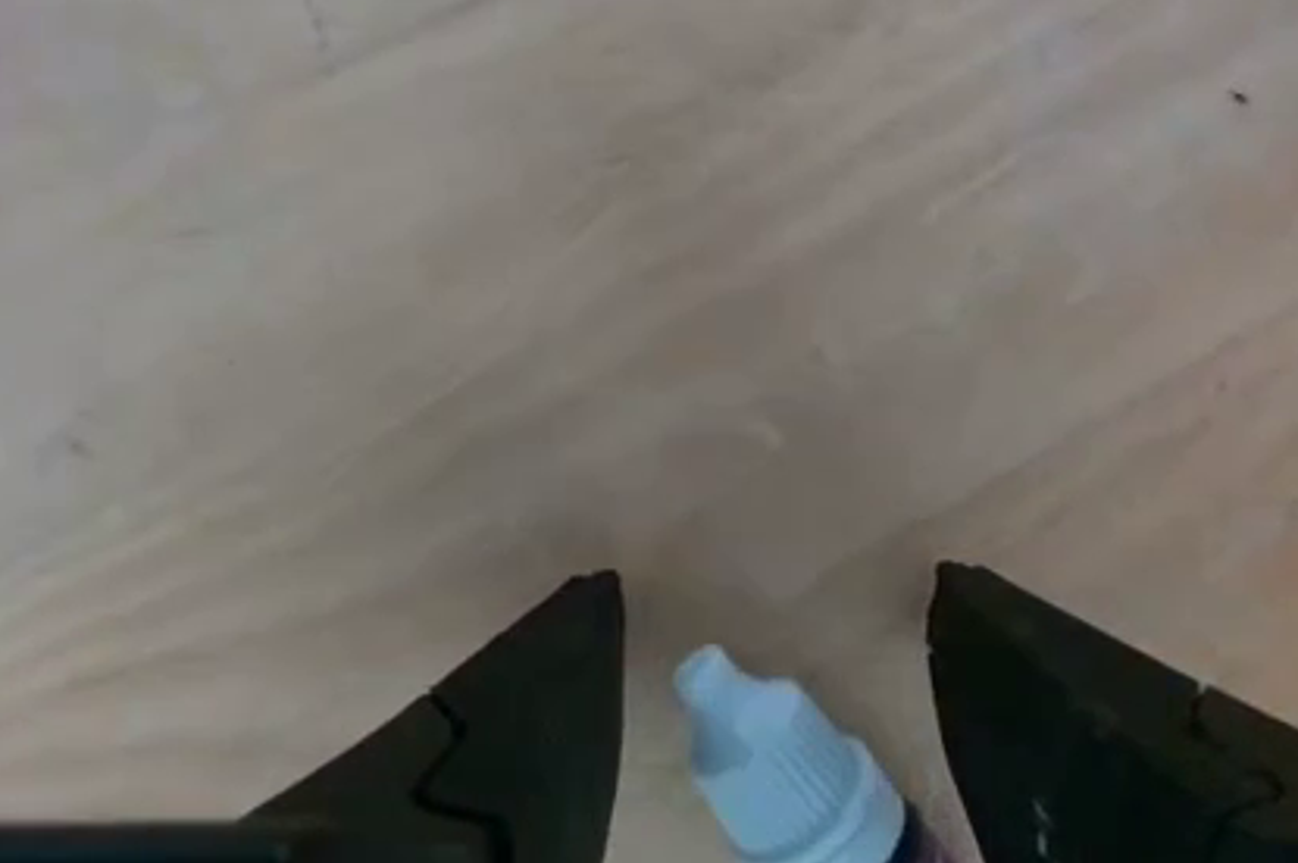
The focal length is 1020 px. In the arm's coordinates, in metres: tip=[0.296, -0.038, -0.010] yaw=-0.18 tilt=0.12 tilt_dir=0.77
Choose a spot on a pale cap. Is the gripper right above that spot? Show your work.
Pale cap: pixel (758, 745)
Where the gripper would land: (764, 581)
Offset right in the image ≈ -0.002 m
Offset up in the image ≈ -0.011 m
Image right, in the arm's axes = (cos(yaw), sin(yaw)) = (cos(-0.18), sin(-0.18)) = (0.984, -0.179)
Image up, in the arm's axes = (-sin(yaw), cos(yaw)) = (0.179, 0.984)
Move = offset right · image right + offset up · image up = -0.002 · (0.984, -0.179) + (-0.011) · (0.179, 0.984) = (-0.004, -0.010) m
Target = tip + move = (0.296, -0.038) + (-0.004, -0.010) = (0.292, -0.048) m
Distance to move = √((-0.004)² + (-0.010)²) = 0.011 m
Lined up (within 0.02 m)? 0.011 < 0.02, so yes
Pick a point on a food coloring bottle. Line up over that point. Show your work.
Food coloring bottle: pixel (830, 842)
Where the gripper would land: (764, 581)
Offset right in the image ≈ 0.004 m
Offset up in the image ≈ -0.019 m
Image right, in the arm's axes = (cos(yaw), sin(yaw)) = (cos(-0.18), sin(-0.18)) = (0.984, -0.179)
Image up, in the arm's axes = (-sin(yaw), cos(yaw)) = (0.179, 0.984)
Move = offset right · image right + offset up · image up = 0.004 · (0.984, -0.179) + (-0.019) · (0.179, 0.984) = (0.001, -0.019) m
Target = tip + move = (0.296, -0.038) + (0.001, -0.019) = (0.297, -0.057) m
Distance to move = √(0.001² + (-0.019)²) = 0.019 m
Lined up already (within 0.02 m)? 0.019 < 0.02, so yes
